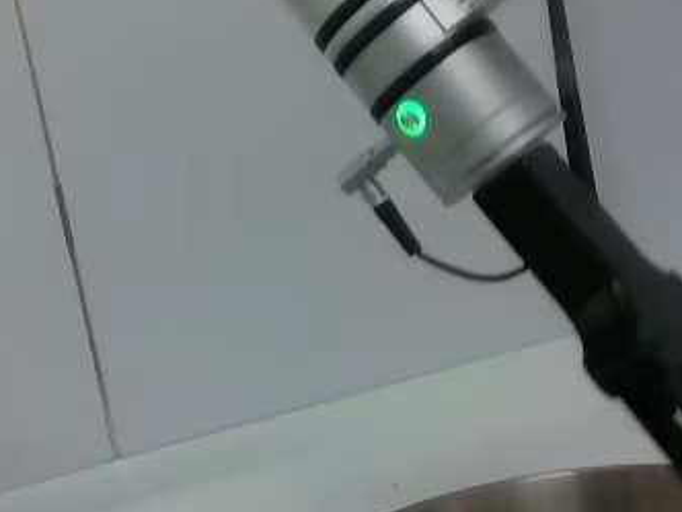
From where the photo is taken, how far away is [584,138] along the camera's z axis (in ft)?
3.252

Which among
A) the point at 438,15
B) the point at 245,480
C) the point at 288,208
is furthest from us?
the point at 288,208

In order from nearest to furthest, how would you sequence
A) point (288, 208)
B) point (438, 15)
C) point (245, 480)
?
point (438, 15)
point (245, 480)
point (288, 208)

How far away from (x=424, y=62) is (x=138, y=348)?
50.2 centimetres

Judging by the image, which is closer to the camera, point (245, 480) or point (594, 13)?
point (245, 480)

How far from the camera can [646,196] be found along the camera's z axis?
0.943 m

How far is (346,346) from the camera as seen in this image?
37.52 inches

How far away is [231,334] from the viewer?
0.919 metres

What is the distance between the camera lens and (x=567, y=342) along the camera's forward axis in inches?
39.57

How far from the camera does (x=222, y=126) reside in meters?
0.891

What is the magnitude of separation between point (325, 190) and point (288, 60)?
0.100 m

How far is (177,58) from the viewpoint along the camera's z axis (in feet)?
2.859

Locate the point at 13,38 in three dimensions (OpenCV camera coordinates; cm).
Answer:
(-22.1, -14.7, 82.8)

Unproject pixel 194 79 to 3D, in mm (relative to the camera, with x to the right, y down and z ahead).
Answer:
(-104, -126, 878)

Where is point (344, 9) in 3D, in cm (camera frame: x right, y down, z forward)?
(0.1, -9.0, 45.3)

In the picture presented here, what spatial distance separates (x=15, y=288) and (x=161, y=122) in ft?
0.510

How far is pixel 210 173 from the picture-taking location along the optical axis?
89.4cm

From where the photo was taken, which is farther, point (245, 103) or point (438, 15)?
point (245, 103)

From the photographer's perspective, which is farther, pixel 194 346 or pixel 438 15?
pixel 194 346

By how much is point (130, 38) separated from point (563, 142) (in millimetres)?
356

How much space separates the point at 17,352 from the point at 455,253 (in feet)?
1.121

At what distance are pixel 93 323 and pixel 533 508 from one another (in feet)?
1.540

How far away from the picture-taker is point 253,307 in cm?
92.1
